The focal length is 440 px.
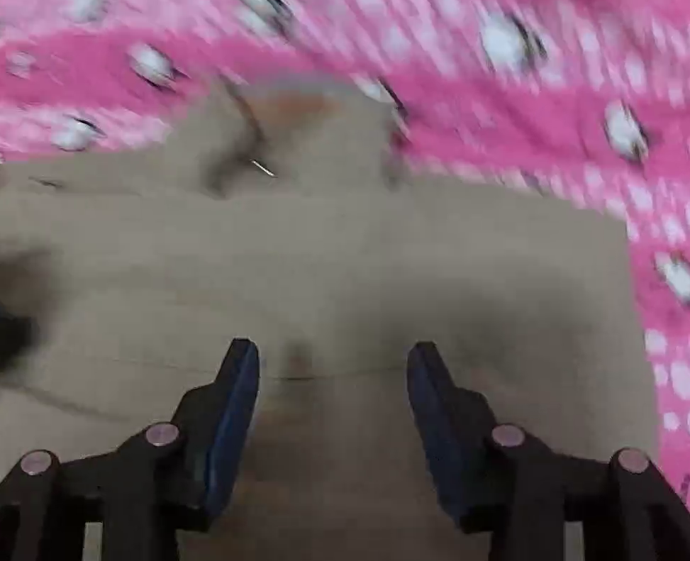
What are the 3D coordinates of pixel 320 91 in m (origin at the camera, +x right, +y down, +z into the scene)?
(-0.016, -0.125, 0.269)

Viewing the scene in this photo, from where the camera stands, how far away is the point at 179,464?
0.075 meters

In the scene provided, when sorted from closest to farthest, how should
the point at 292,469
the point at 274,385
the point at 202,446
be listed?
the point at 202,446 < the point at 292,469 < the point at 274,385

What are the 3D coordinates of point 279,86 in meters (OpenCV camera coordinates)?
(-0.046, -0.135, 0.279)

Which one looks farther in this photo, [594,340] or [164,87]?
[164,87]

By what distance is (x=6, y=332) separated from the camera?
14.6cm

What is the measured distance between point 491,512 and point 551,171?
10.23 inches

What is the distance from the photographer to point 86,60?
0.995ft

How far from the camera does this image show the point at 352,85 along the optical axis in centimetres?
27.2

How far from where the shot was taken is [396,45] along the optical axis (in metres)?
0.269

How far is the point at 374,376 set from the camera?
15.3 centimetres

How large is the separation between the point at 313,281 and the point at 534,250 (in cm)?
10.5

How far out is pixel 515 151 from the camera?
27.9 cm

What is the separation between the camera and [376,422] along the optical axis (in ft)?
0.464

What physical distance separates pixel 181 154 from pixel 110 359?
14.0 cm

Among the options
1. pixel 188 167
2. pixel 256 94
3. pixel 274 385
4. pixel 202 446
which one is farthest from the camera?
pixel 256 94

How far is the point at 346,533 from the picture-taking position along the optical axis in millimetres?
115

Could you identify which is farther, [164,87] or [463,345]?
[164,87]

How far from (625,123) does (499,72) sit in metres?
0.103

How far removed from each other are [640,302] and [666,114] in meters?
0.168

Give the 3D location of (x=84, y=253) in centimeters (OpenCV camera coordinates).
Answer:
(-13.2, -1.1, 19.2)

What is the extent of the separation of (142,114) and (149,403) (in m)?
0.278

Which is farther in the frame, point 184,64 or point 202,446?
point 184,64
